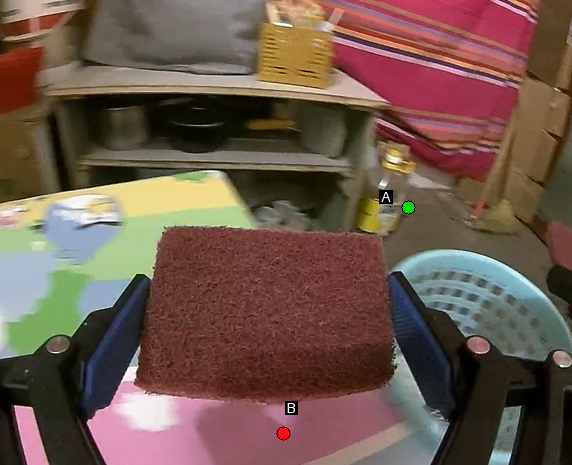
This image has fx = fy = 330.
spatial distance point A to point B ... 138.0 cm.
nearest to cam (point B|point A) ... Point B.
